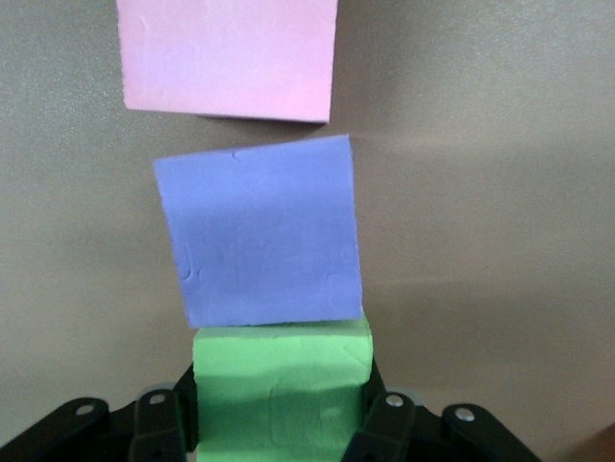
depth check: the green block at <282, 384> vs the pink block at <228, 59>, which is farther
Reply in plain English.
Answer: The farther one is the green block.
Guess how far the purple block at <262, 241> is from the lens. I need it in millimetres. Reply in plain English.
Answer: It's about 117mm away.
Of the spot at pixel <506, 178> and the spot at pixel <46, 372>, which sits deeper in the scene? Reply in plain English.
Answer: The spot at pixel <46, 372>.
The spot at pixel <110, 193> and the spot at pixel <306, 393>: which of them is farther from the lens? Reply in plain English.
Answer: The spot at pixel <110, 193> is deeper.
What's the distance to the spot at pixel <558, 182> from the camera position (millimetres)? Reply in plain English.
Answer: I'd estimate 168mm.
